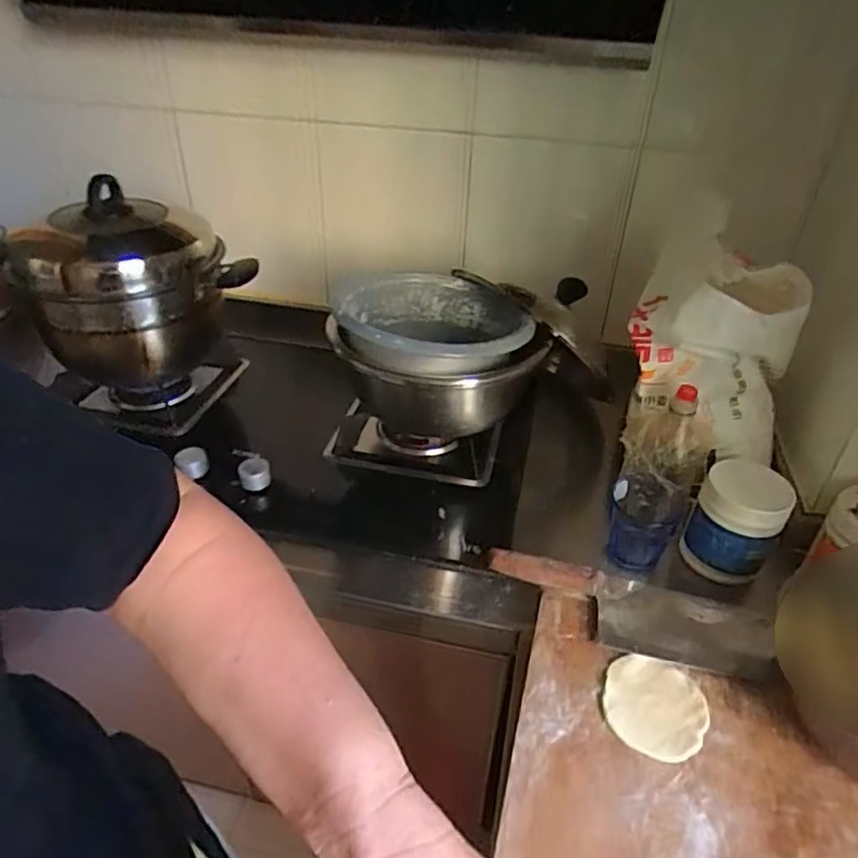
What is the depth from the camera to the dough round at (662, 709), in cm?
55.7
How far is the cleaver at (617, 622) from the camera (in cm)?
63.2
